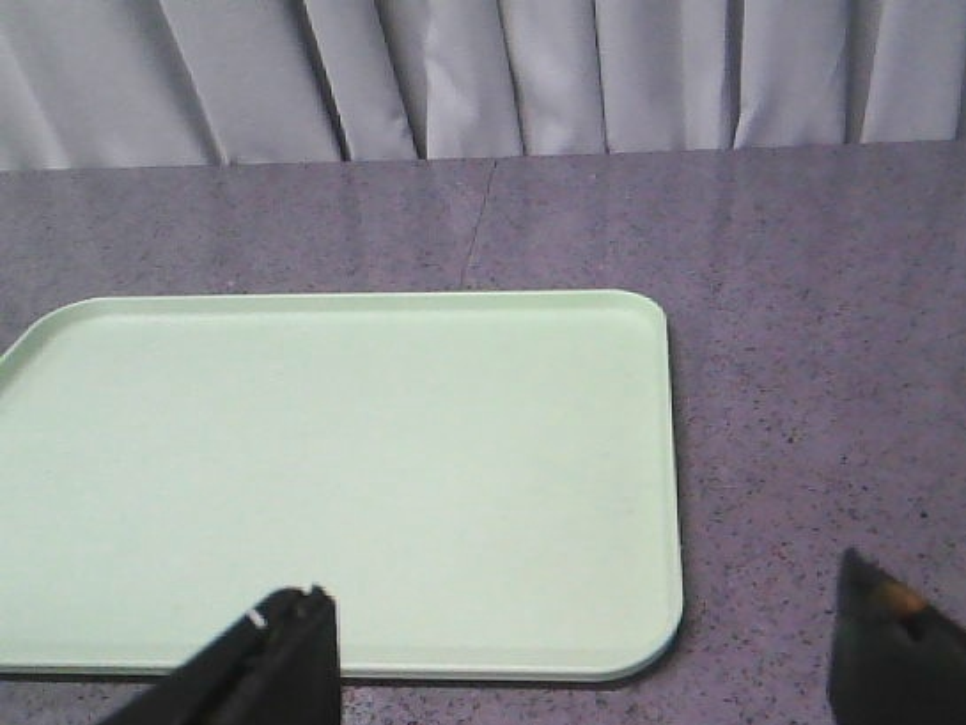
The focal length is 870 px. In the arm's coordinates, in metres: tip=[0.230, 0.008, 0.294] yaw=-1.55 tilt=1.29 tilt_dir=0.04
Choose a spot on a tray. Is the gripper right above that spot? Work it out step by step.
Tray: at (451, 459)
Going straight down, the gripper lands: below the image
Error right in the image ~ -0.074 m
Error up in the image ~ 0.250 m
Image right, in the arm's axes = (cos(yaw), sin(yaw)) = (cos(-1.55), sin(-1.55)) = (0.021, -1.000)
Image up, in the arm's axes = (-sin(yaw), cos(yaw)) = (1.000, 0.021)
Move = error right * image right + error up * image up = -0.074 * (0.021, -1.000) + 0.250 * (1.000, 0.021) = (0.248, 0.079) m
New position = tip + move = (0.230, 0.008) + (0.248, 0.079) = (0.478, 0.087) m
Length of the move = sqrt(0.248**2 + 0.079**2) = 0.260 m
Lined up (within 0.02 m)? 0.260 >= 0.02, so no
